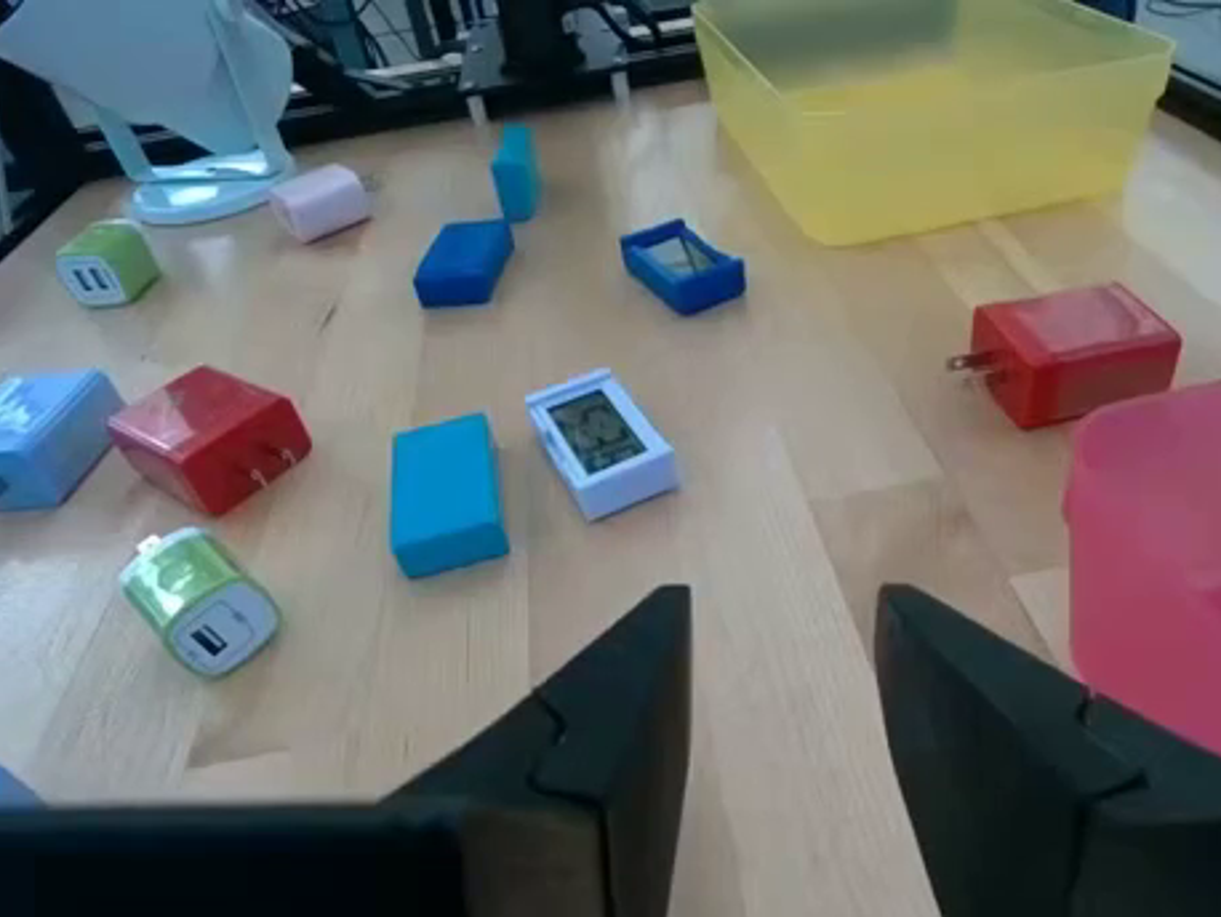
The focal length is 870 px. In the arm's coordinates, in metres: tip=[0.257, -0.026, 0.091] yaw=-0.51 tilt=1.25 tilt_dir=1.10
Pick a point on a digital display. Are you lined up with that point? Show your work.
Digital display: at (590, 422)
Going straight down, the gripper lands: below the picture
Gap right in the picture ~ -0.067 m
Gap up in the picture ~ 0.179 m
Picture right, in the arm's axes = (cos(yaw), sin(yaw)) = (cos(-0.51), sin(-0.51)) = (0.873, -0.488)
Picture up, in the arm's axes = (-sin(yaw), cos(yaw)) = (0.488, 0.873)
Move = gap right * picture right + gap up * picture up = -0.067 * (0.873, -0.488) + 0.179 * (0.488, 0.873) = (0.029, 0.189) m
Goal = tip + move = (0.257, -0.026) + (0.029, 0.189) = (0.286, 0.163) m
Length of the move = sqrt(0.029**2 + 0.189**2) = 0.191 m
Lined up (within 0.02 m)? 0.191 >= 0.02, so no
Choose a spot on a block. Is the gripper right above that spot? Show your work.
Block: at (446, 510)
Going straight down, the gripper lands: below the picture
Gap right in the picture ~ -0.108 m
Gap up in the picture ~ 0.136 m
Picture right, in the arm's axes = (cos(yaw), sin(yaw)) = (cos(-0.51), sin(-0.51)) = (0.873, -0.488)
Picture up, in the arm's axes = (-sin(yaw), cos(yaw)) = (0.488, 0.873)
Move = gap right * picture right + gap up * picture up = -0.108 * (0.873, -0.488) + 0.136 * (0.488, 0.873) = (-0.028, 0.171) m
Goal = tip + move = (0.257, -0.026) + (-0.028, 0.171) = (0.229, 0.145) m
Length of the move = sqrt((-0.028)**2 + 0.171**2) = 0.173 m
Lined up (within 0.02 m)? 0.173 >= 0.02, so no
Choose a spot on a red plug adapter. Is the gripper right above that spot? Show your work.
Red plug adapter: at (211, 435)
Going straight down, the gripper lands: below the picture
Gap right in the picture ~ -0.200 m
Gap up in the picture ~ 0.173 m
Picture right, in the arm's axes = (cos(yaw), sin(yaw)) = (cos(-0.51), sin(-0.51)) = (0.873, -0.488)
Picture up, in the arm's axes = (-sin(yaw), cos(yaw)) = (0.488, 0.873)
Move = gap right * picture right + gap up * picture up = -0.200 * (0.873, -0.488) + 0.173 * (0.488, 0.873) = (-0.090, 0.249) m
Goal = tip + move = (0.257, -0.026) + (-0.090, 0.249) = (0.167, 0.223) m
Length of the move = sqrt((-0.090)**2 + 0.249**2) = 0.265 m
Lined up (within 0.02 m)? 0.265 >= 0.02, so no
